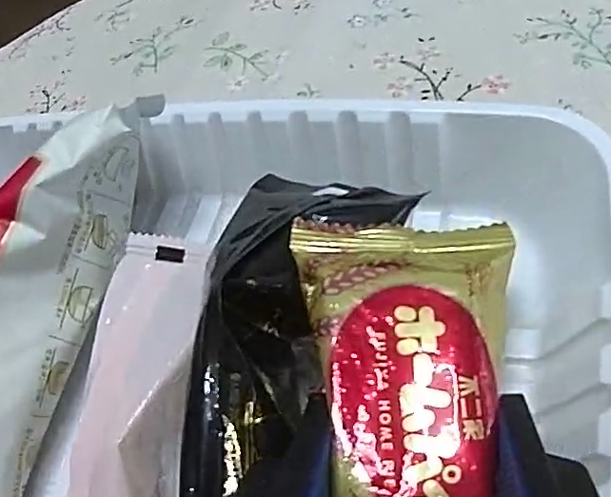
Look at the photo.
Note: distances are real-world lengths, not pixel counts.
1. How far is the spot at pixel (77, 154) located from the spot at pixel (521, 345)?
13.4 cm
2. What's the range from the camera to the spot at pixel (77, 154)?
16.3 cm
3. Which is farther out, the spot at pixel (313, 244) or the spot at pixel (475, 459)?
The spot at pixel (313, 244)
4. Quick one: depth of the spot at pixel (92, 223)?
16.4 cm
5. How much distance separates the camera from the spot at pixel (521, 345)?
13.6 cm
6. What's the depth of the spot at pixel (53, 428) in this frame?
15.9 cm
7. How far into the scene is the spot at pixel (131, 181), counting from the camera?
17.6 cm
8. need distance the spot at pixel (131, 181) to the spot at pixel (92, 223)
2.0 cm
